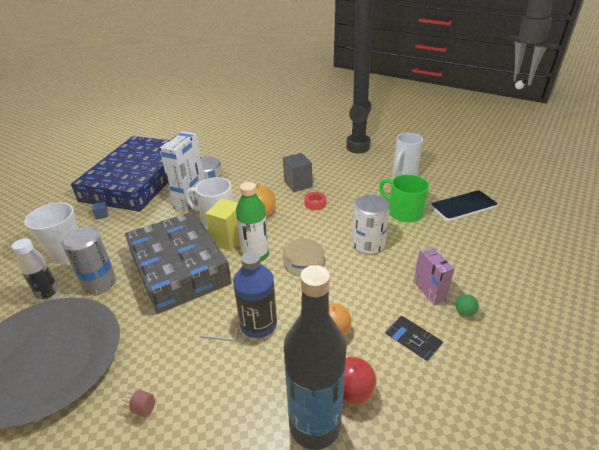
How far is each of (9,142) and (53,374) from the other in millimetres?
1016

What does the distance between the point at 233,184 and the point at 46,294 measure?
0.518 m

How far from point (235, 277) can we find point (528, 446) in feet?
1.611

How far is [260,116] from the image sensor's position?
1509 millimetres

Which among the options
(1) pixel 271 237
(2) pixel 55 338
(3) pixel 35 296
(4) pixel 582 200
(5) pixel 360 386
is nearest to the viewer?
(5) pixel 360 386

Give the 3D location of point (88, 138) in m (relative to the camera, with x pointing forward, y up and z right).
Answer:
(1.400, 0.283, -0.689)

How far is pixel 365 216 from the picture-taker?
861 millimetres

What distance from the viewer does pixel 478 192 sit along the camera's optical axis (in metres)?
1.087

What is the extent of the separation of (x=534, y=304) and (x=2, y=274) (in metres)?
1.063

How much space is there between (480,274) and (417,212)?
0.663 feet

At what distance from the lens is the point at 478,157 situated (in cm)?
124.7

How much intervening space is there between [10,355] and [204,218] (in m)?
0.448

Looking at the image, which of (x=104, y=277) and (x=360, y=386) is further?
(x=104, y=277)

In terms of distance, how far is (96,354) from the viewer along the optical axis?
2.371 ft

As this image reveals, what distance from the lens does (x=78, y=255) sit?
779 mm

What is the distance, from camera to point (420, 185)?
40.26 inches

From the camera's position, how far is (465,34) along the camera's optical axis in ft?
5.117

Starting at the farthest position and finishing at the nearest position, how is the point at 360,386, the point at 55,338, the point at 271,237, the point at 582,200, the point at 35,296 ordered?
1. the point at 582,200
2. the point at 271,237
3. the point at 35,296
4. the point at 55,338
5. the point at 360,386

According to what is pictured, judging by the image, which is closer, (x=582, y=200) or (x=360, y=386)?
(x=360, y=386)

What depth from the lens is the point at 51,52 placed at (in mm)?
2202

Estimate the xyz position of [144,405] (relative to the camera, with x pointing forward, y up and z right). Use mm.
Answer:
(626, -263, -226)

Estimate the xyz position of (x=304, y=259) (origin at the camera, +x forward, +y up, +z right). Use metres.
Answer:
(0.860, -0.070, 0.010)

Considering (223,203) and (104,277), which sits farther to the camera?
(223,203)
